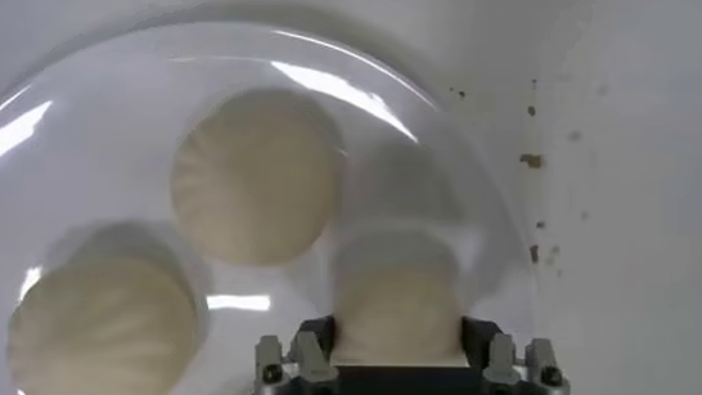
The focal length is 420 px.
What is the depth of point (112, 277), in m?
0.205
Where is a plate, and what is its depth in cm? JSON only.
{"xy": [68, 152], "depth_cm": 20.7}
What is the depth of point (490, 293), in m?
0.254
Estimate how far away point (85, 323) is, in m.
0.192
